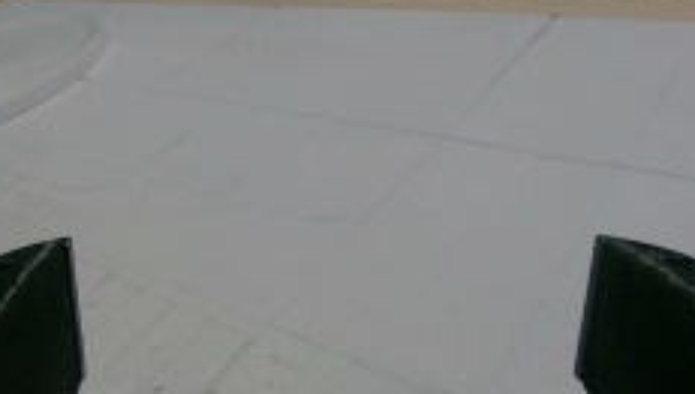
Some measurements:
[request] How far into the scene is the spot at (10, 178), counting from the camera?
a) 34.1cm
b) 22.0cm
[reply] a
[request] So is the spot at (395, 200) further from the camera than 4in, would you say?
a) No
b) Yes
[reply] b
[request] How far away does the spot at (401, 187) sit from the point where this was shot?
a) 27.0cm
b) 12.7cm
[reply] a
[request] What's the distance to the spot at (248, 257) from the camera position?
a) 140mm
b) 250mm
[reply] b
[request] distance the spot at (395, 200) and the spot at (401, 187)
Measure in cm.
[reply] 0.8cm
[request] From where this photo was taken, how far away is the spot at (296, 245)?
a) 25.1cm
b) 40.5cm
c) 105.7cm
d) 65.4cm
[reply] a
